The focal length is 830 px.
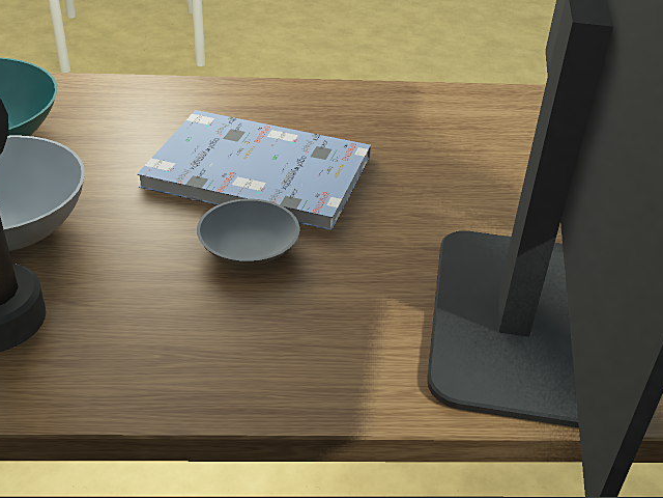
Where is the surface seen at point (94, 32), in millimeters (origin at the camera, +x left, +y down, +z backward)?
(729, -666, -2546)

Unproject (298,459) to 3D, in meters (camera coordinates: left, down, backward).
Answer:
(0.024, 0.157, -0.620)

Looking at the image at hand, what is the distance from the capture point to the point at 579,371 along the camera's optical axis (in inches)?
19.04

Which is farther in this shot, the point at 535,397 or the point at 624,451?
the point at 535,397

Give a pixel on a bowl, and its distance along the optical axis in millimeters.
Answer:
(248, 230), 789 millimeters

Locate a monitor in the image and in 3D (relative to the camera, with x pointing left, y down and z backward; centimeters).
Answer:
(628, 215), at (-15.1, -1.7, -42.1)

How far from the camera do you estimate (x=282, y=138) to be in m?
0.90

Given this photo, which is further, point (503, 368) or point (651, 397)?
point (503, 368)

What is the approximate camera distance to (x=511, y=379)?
0.65m

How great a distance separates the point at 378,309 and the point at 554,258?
17.9 cm

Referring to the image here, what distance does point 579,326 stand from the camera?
50.1cm

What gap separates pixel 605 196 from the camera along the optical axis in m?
0.48

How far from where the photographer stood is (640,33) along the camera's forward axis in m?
0.45

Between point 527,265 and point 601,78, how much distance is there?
161 mm

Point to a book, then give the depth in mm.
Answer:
(257,166), 855 mm

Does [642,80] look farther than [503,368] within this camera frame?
No

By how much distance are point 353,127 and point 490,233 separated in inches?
9.61

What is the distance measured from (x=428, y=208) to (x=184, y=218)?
0.24 m

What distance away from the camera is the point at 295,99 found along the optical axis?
100.5 centimetres

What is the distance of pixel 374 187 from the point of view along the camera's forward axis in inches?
34.01
